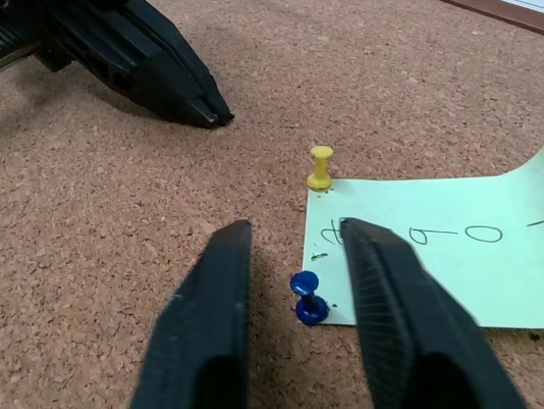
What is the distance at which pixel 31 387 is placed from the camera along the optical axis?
0.088 m

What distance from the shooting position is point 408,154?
13.7 cm

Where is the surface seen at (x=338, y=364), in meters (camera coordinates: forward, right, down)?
(0.090, 0.015, 0.036)

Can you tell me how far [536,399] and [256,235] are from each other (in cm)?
7.4

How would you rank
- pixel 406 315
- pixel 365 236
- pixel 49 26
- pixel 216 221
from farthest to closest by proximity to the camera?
pixel 49 26, pixel 216 221, pixel 365 236, pixel 406 315

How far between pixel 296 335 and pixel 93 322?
5.0 cm

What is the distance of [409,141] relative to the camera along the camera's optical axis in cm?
14.2

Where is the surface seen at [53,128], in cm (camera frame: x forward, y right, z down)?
(15.4, -8.7, -3.0)

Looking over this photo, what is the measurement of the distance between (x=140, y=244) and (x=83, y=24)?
0.084 metres

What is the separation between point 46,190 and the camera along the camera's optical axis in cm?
13.1

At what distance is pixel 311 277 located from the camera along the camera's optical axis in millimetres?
91

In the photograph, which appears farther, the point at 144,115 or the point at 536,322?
the point at 144,115

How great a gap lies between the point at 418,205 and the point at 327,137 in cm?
4.1

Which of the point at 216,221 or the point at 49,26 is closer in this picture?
the point at 216,221

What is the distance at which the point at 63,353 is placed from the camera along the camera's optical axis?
0.305 ft

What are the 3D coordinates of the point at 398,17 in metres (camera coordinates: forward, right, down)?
(0.210, 0.067, -0.098)

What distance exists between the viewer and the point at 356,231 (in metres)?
0.092

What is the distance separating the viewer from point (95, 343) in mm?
94

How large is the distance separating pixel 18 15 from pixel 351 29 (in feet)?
0.491

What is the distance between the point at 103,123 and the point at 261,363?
113 mm

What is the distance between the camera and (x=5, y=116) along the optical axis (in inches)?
6.35

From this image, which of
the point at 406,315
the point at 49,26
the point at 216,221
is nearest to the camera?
the point at 406,315

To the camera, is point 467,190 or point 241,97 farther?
point 241,97
